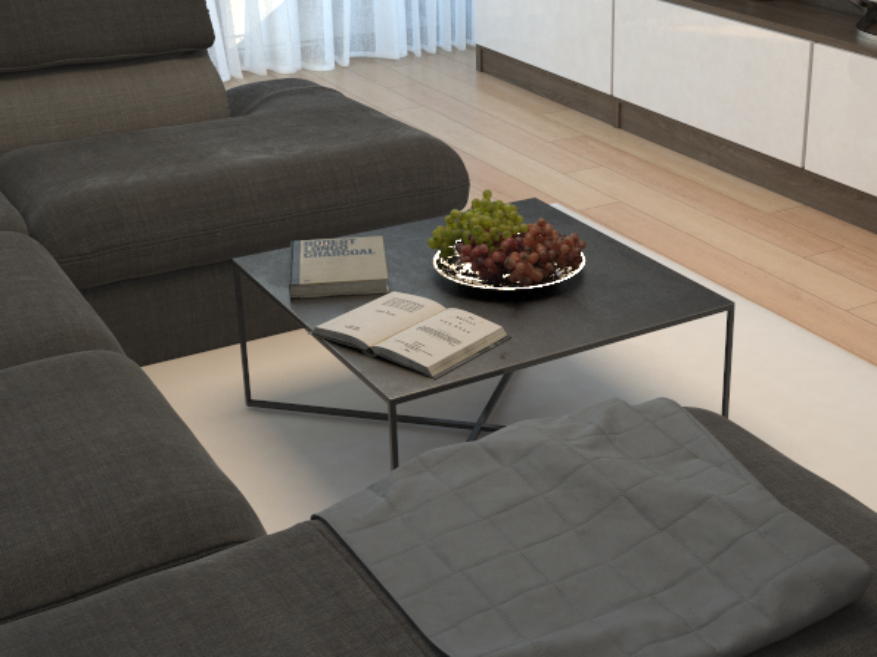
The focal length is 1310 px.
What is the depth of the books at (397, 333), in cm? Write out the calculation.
Edges: (313, 332), (505, 337)
Actual size ≈ 33.1 cm
Size in the image = √((505 − 313)² + (337 − 332)²) = 192 px
Distance from the camera = focal length × actual size / size in the image = 1310 × 33.1 / 192 = 225.8 cm
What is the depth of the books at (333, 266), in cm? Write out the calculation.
Edges: (291, 269), (386, 263)
Actual size ≈ 18.3 cm
Size in the image = √((386 − 291)² + (269 − 263)²) = 95 px
Distance from the camera = focal length × actual size / size in the image = 1310 × 18.3 / 95 = 252.3 cm
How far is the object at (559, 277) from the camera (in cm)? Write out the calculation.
Edges: (433, 268), (585, 267)
Actual size ≈ 29.3 cm
Size in the image = √((585 − 433)² + (268 − 267)²) = 152 px
Distance from the camera = focal length × actual size / size in the image = 1310 × 29.3 / 152 = 252.5 cm
